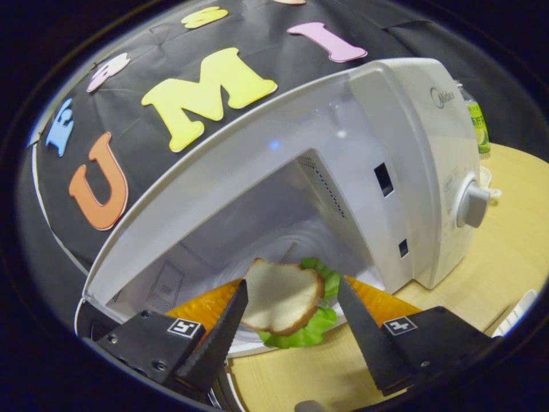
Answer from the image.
Q: Of pixel 233,181 and pixel 160,169, which sits deeper in the scene?
A: pixel 160,169
Q: Camera-to-pixel 337,173 range, in m?
A: 0.094 m
Q: So how far away from us is pixel 190,137 in this picture, in m?
A: 0.444 m
Q: From the camera, how far is pixel 204,206, in m?
A: 0.085 m
Q: Is pixel 221,300 less than 0.05 m from the camera?
A: no
